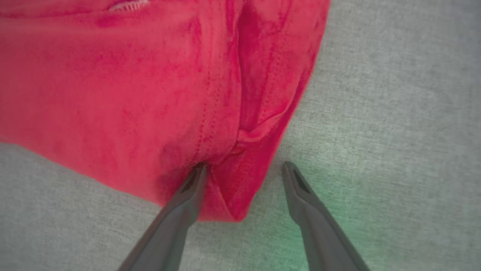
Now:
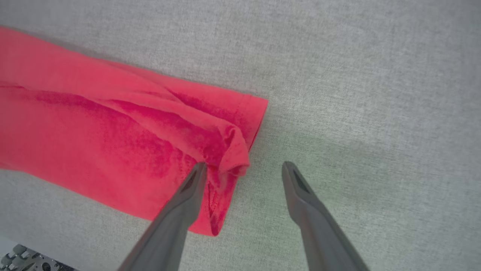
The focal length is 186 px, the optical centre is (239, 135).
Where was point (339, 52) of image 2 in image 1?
[405, 121]
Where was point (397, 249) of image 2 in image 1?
out of view
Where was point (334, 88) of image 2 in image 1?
[399, 172]
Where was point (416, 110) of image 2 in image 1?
out of view
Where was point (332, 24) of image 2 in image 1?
[394, 83]
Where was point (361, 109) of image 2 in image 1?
[433, 199]
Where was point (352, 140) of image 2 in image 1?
[421, 242]
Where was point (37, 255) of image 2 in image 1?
out of view
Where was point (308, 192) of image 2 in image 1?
on the gripper
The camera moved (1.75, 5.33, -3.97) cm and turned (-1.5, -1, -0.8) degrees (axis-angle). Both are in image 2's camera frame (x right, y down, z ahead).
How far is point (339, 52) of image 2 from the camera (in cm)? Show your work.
Match in image 1: (405, 121)
Lens distortion: small
Corrected for the turn = (405, 121) rotated by (1.5, 1, 0.8) degrees = (412, 118)
Parallax in x = 412 - 339 = 73 px
Pixels from centre = 412 - 239 = 173 px
Depth = (focal length × move right - pixels from centre × move ahead) / parallax = (186 × 1.75 - 173 × (-3.97)) / 73 = (325.5 - (-686.81)) / 73 = 1012.31 / 73 = 13.9 cm
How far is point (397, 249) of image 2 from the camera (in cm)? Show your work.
Match in image 1: out of view, so can't triangulate
Depth by eye ≈ 13.5 cm
